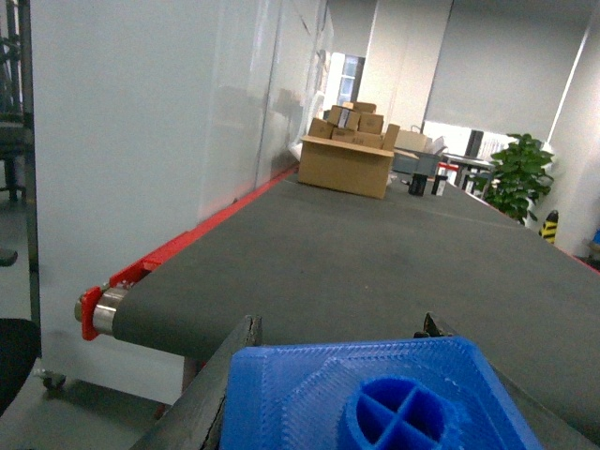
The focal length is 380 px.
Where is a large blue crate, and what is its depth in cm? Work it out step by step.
Location: (417, 394)
Edge pixels: (227, 393), (506, 393)
Apparent size = 506 - 227 = 279 px
Physical size: about 4.7 cm
Distance from the camera = focal length * physical size / apparent size = 380 * 4.7 / 279 = 6.4 cm
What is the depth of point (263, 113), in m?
1.600
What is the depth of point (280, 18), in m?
1.523
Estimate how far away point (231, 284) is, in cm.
75.3
